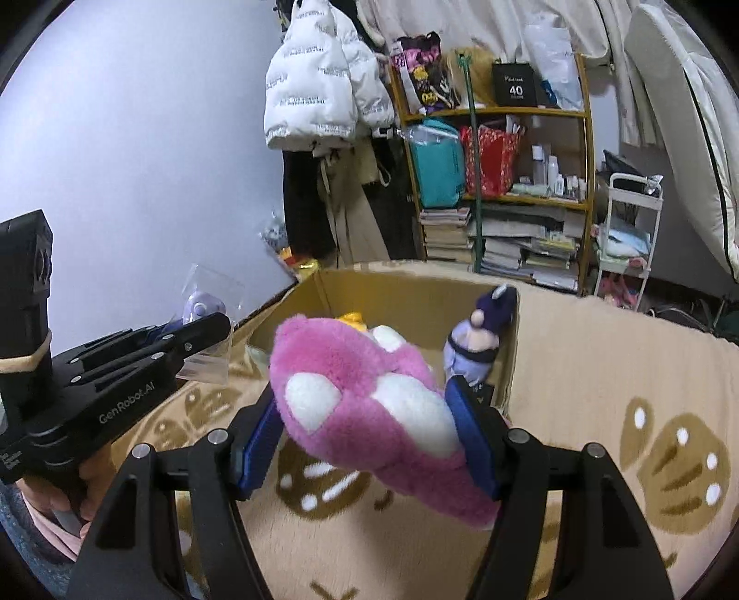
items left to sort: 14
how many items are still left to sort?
there are 14 items left to sort.
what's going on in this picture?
a gripper is holding a pink and white plush toy in front of an open box on a paw-print blanket, with a cluttered shelf and hanging coats in the background.
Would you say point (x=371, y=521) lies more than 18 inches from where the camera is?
No.
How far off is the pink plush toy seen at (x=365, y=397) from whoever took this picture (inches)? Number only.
3.5
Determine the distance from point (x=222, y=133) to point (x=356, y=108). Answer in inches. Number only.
23.4
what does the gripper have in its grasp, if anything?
it's holding a pink and white plush toy.
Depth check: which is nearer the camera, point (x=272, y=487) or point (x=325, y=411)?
point (x=325, y=411)
